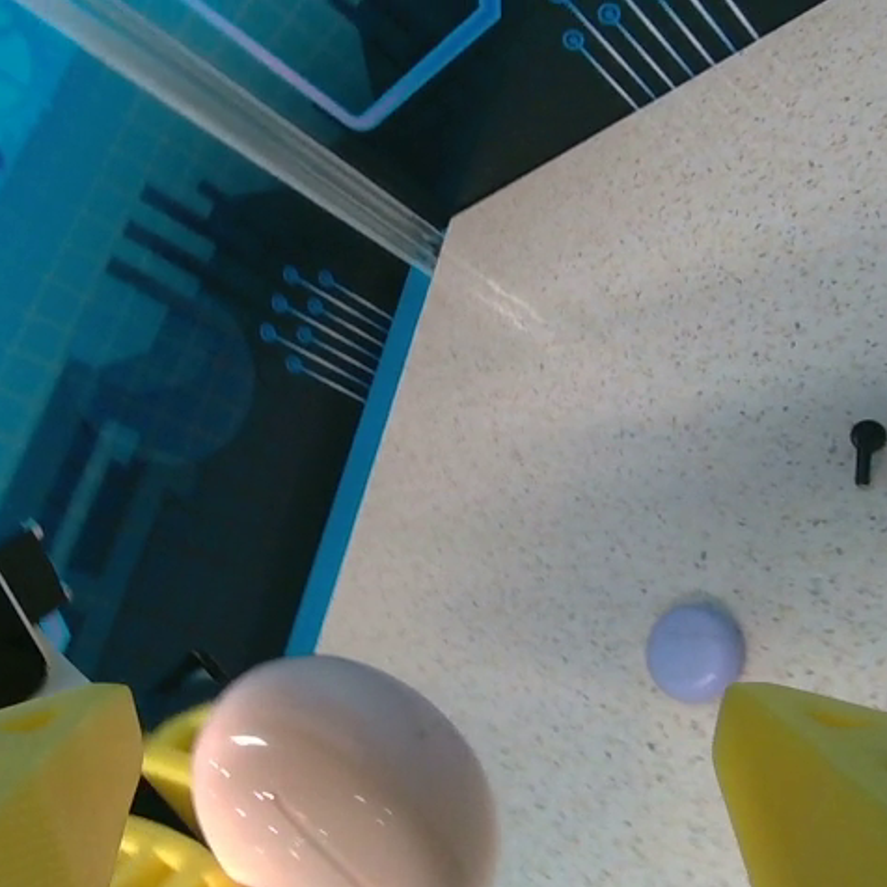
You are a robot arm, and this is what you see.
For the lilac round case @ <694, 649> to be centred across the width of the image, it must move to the left.
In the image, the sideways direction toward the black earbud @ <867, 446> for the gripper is right.
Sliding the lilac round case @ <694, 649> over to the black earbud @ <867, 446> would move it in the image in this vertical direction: up.
